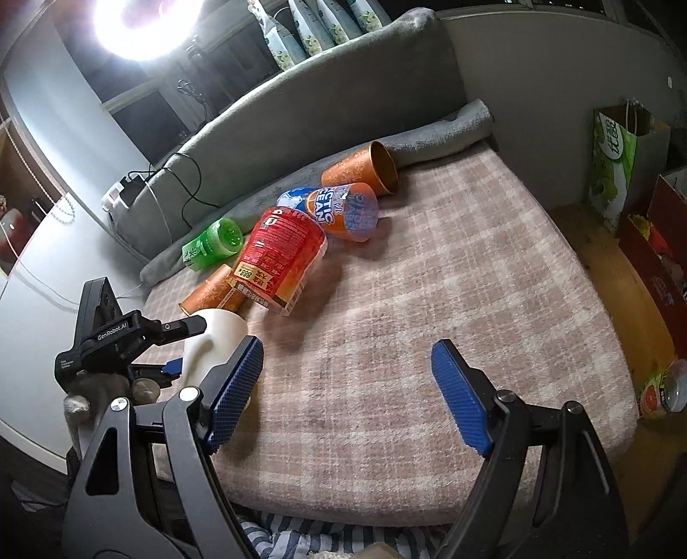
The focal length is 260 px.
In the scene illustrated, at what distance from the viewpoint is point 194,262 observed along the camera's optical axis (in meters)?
0.42

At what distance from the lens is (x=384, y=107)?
327mm

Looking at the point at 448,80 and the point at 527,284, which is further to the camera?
the point at 448,80

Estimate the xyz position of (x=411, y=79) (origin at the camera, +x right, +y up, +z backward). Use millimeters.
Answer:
(93, 268, -291)

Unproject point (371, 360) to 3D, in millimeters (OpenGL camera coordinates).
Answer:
(22, -72, -207)

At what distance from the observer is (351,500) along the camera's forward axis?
0.14m

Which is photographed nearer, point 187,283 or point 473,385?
point 473,385

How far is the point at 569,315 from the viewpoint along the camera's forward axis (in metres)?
0.14

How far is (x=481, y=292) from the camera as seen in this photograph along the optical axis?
196 millimetres

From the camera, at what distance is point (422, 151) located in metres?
0.31

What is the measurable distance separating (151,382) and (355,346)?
0.23 metres

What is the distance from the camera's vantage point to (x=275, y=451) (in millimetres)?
190

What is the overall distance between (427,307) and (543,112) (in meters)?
0.40

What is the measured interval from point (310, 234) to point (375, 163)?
0.13 m

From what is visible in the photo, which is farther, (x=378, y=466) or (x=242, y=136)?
(x=242, y=136)

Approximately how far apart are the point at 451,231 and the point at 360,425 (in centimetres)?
19.6

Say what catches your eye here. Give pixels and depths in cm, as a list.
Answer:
- orange-and-blue cup [344, 211]: 25.7 cm

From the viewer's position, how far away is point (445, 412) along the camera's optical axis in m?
0.15
